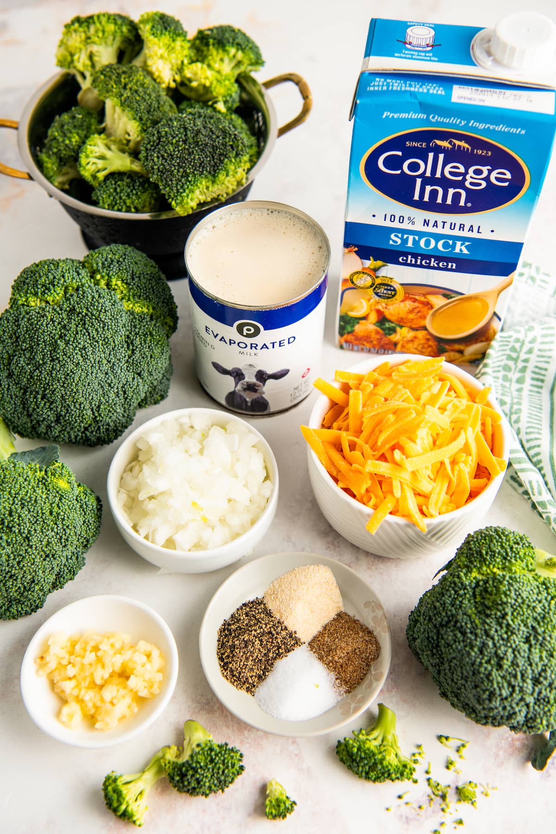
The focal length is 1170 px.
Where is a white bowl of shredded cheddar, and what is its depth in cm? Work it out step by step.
Position in the image: (405, 454)
Opposite edges: (387, 356), (423, 554)
Apparent size = sqrt((423 - 387)^2 + (554 - 356)^2) = 201 px
Real size ≈ 10.4 cm
Depth = focal length * real size / apparent size = 1170 * 10.4 / 201 = 60.5 cm
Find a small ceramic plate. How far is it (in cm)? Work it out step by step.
Position in the image: (256, 588)
Opposite edges: (207, 606), (384, 678)
Apparent size = sqrt((384 - 207)^2 + (678 - 606)^2) = 191 px
Real size ≈ 9.8 cm
Depth = focal length * real size / apparent size = 1170 * 9.8 / 191 = 60.0 cm
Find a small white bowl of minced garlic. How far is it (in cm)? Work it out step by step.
Position in the image: (99, 671)
Opposite edges: (34, 721), (164, 622)
Apparent size = sqrt((164 - 34)^2 + (721 - 622)^2) = 163 px
Real size ≈ 8.1 cm
Depth = focal length * real size / apparent size = 1170 * 8.1 / 163 = 58.1 cm
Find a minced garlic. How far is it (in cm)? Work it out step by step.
Position in the image: (101, 676)
Opposite edges: (37, 673), (161, 678)
Apparent size = sqrt((161 - 37)^2 + (678 - 673)^2) = 124 px
Real size ≈ 6.1 cm
Depth = focal length * real size / apparent size = 1170 * 6.1 / 124 = 57.6 cm
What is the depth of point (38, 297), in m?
0.644
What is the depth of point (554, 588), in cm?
57.1
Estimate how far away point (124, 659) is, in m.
0.579
